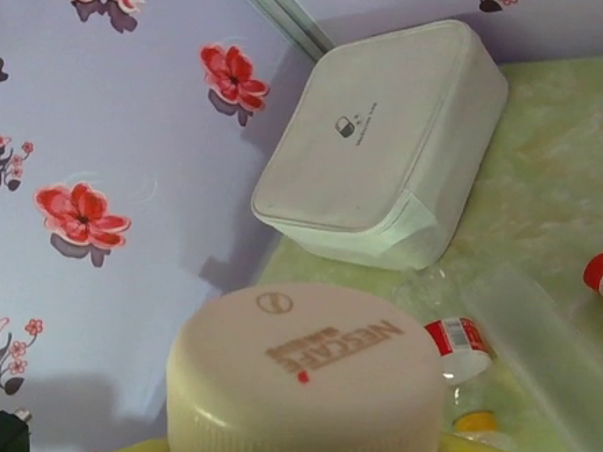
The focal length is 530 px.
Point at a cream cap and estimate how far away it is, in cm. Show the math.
Pixel: (304, 388)
Edges: (167, 429), (440, 434)
Size in pixels = sqrt((440 - 167)**2 + (434 - 429)**2) = 273 px
Real size ~ 3.7 cm
Distance from the camera = focal length * real size / size in pixels = 530 * 3.7 / 273 = 7.2 cm
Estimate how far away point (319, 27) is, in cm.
74.4
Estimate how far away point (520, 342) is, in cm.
40.4
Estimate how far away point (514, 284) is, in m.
0.430
